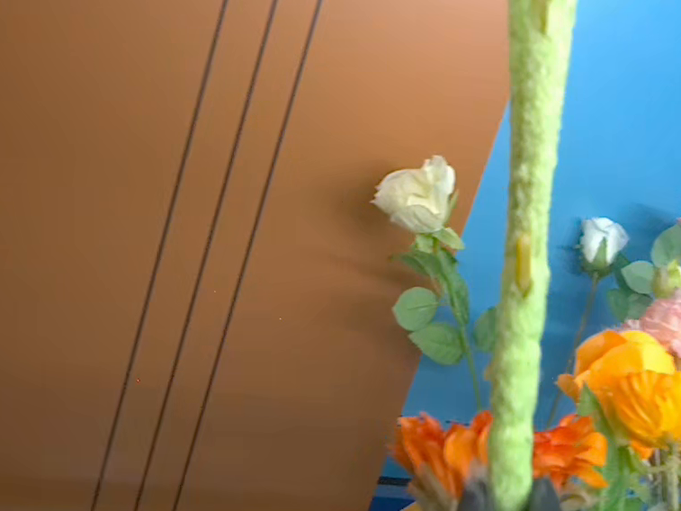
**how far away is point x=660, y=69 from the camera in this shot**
58.8 centimetres, roughly.

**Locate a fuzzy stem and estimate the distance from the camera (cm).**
x=533, y=200, 7.7 centimetres

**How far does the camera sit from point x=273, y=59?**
I'd estimate 56.7 centimetres.

